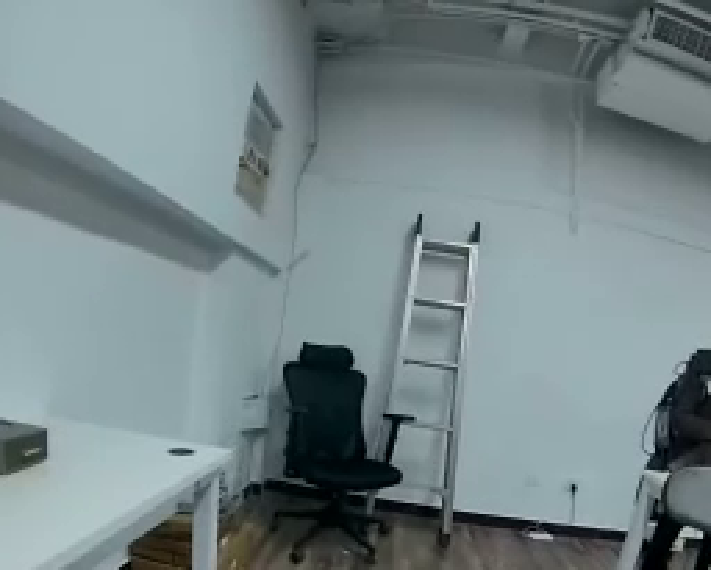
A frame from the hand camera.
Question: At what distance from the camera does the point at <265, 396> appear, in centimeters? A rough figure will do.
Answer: 262 centimeters

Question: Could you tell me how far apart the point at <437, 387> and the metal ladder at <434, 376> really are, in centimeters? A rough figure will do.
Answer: 7 centimeters

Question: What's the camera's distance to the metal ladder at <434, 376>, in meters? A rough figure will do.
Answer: 2.59 meters

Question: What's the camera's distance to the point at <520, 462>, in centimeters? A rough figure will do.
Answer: 247 centimeters

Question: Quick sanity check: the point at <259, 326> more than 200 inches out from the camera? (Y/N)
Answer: N

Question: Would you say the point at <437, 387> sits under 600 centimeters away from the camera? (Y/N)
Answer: Y

